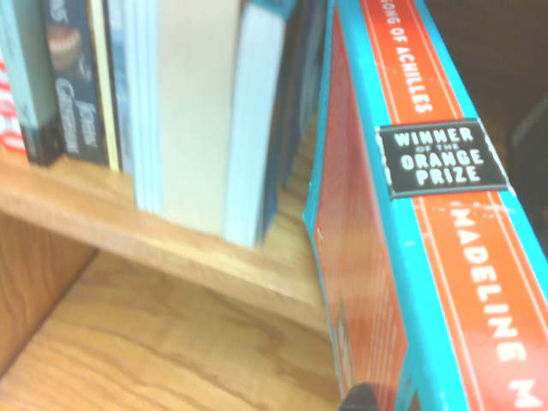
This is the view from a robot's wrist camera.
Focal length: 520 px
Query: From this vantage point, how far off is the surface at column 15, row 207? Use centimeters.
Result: 28.3
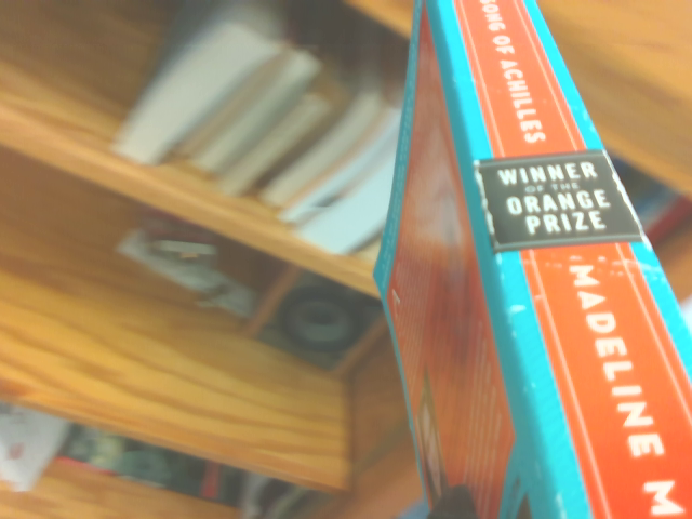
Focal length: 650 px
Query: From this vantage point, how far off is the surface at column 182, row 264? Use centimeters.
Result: 75.3
